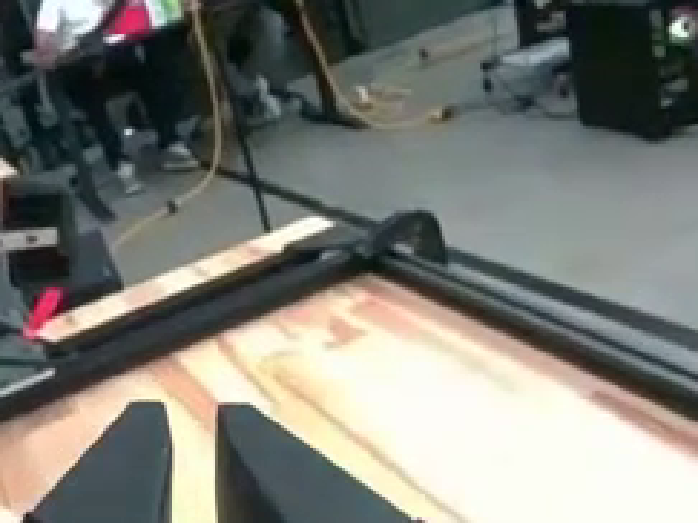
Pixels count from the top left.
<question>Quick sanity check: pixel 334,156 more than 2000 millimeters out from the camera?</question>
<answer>Yes.</answer>
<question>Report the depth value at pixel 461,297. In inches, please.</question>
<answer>Around 28.3 inches.</answer>
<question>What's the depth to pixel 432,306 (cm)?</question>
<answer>Around 74.1 centimeters.</answer>
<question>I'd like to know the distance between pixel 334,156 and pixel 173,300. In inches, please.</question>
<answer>Around 157.0 inches.</answer>
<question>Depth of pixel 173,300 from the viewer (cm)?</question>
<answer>Around 81.4 centimeters.</answer>
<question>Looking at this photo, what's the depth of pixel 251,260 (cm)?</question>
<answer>Around 87.0 centimeters.</answer>
